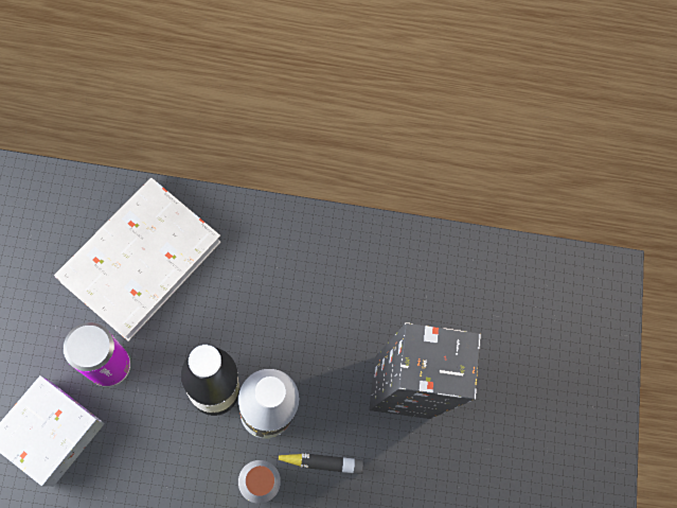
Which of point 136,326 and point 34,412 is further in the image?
point 136,326

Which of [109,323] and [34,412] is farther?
[109,323]

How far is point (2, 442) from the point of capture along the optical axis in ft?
2.96

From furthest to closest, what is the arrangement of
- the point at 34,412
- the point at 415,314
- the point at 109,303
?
the point at 415,314 > the point at 109,303 > the point at 34,412

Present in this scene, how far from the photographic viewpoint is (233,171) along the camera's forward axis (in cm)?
205.9

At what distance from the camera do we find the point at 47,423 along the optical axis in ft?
3.00

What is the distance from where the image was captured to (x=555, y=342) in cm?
106.1

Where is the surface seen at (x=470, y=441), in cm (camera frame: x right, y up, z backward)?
(16.4, -23.2, -101.3)

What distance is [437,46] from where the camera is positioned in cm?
222.1

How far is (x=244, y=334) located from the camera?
3.353 ft

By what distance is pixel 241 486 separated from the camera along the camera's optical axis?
86.5 cm

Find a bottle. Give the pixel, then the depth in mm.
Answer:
[259,482], 833 mm

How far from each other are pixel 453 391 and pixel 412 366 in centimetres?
4.8

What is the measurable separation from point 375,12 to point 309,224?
1318 mm

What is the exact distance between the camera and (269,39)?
2.17 metres

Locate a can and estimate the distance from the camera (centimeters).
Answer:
(96, 354), 86.4 centimeters

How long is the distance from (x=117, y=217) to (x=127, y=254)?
0.05 metres

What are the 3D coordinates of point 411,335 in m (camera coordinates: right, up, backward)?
(0.074, -0.082, -0.824)

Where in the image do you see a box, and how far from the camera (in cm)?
[45, 432], 91.0 cm

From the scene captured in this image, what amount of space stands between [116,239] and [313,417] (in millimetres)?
329
